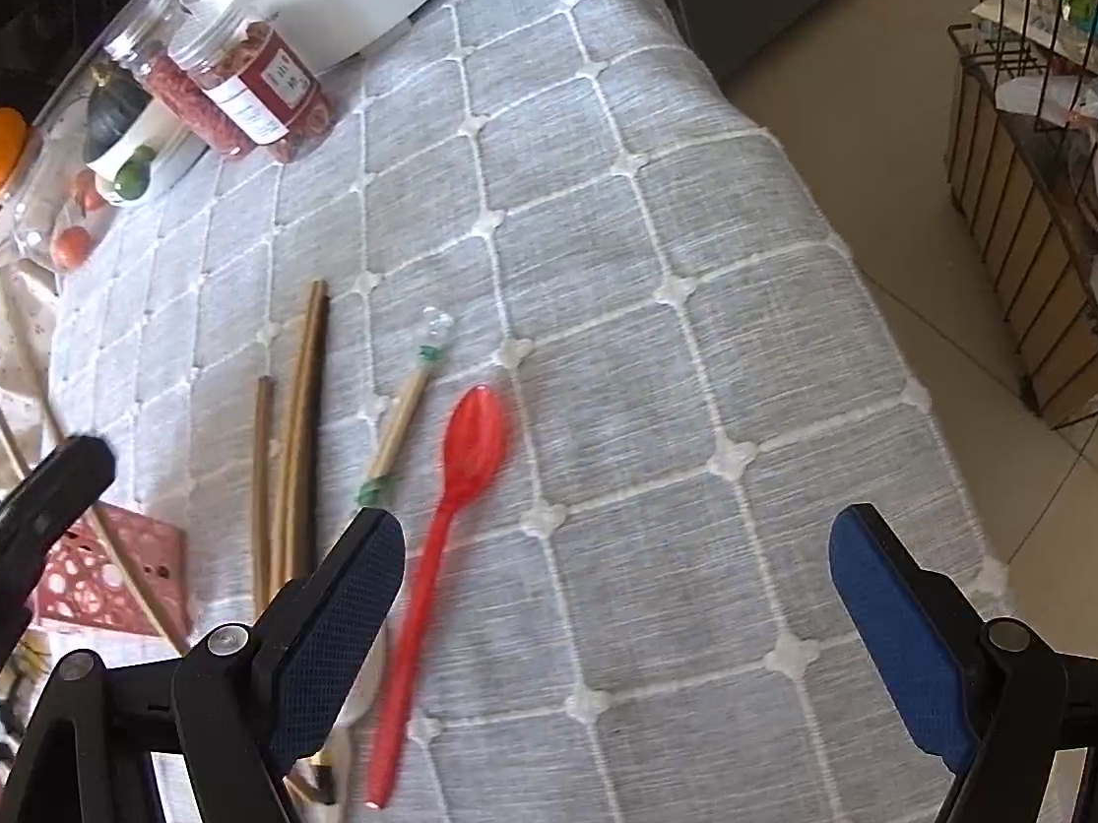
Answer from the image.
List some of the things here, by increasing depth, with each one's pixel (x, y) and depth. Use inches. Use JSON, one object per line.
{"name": "red plastic spoon", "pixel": [475, 440], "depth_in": 8.9}
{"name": "wooden chopstick", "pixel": [292, 545], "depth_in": 9.1}
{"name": "wooden chopstick", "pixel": [260, 514], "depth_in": 9.8}

